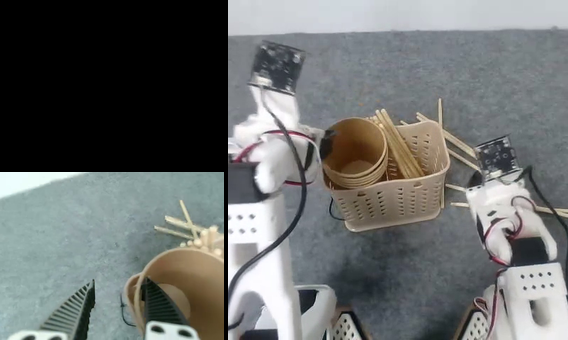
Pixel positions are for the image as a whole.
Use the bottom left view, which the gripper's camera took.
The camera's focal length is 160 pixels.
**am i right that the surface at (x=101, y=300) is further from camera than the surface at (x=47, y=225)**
no

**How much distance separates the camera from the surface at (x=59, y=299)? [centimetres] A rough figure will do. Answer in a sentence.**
I'd say 31 centimeters.

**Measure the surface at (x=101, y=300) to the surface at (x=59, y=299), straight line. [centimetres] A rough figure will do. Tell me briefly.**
Looks like 8 centimeters.

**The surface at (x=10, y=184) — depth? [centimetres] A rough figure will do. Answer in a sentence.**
It's 42 centimeters away.

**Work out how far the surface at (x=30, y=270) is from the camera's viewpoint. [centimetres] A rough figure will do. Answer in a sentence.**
I'd estimate 33 centimeters.

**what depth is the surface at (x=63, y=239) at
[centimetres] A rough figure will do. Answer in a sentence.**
It's roughly 34 centimeters from the lens.

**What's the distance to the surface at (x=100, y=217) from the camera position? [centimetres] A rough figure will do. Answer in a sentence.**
Its depth is about 35 centimeters.

